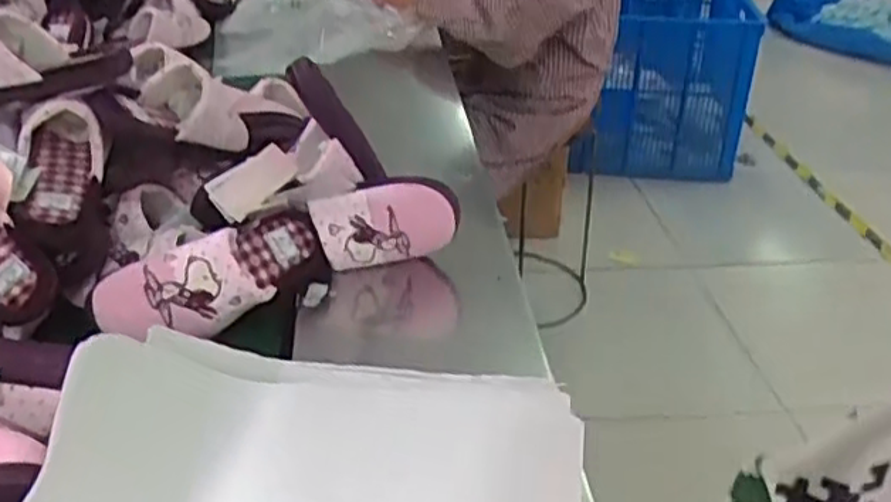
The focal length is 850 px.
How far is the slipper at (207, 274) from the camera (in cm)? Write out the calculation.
Edge pixels: (99, 328), (322, 245)
Actual span across the line of sight ~ 23.1 cm
Span in pixels = sqrt((322 - 99)**2 + (328 - 245)**2) = 238 px
Distance from the camera = focal length * actual span / span in pixels = 850 * 23.1 / 238 = 82.5 cm
